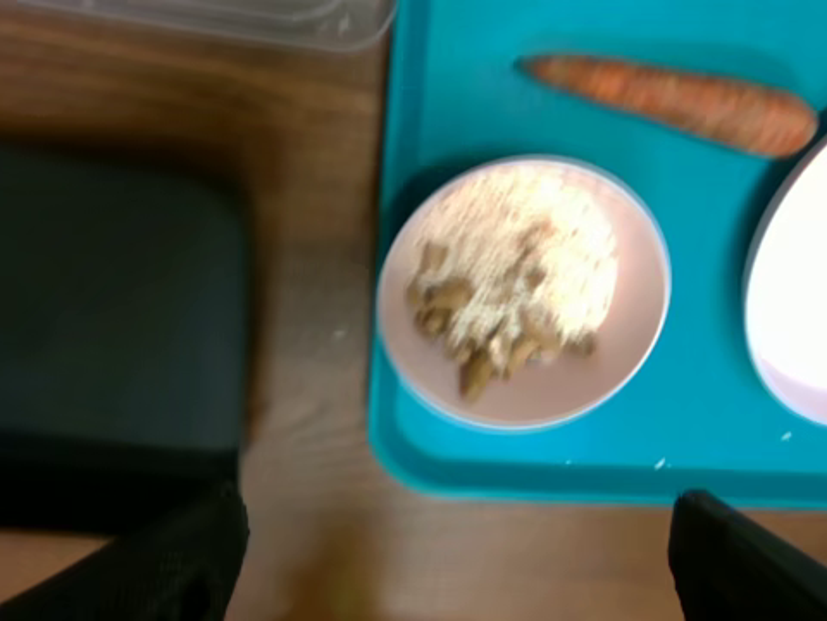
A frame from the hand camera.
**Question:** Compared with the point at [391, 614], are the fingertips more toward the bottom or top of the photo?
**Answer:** The fingertips are nearer the top of the photo than the point at [391, 614].

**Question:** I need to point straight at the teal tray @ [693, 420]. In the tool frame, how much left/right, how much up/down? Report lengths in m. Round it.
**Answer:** It's 0.13 m to the right and 0.12 m down in the gripper's frame.

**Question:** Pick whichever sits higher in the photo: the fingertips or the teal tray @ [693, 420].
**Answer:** The teal tray @ [693, 420] is higher in the photo.

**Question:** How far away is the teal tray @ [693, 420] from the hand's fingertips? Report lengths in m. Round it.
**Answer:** About 0.26 m straight-line.

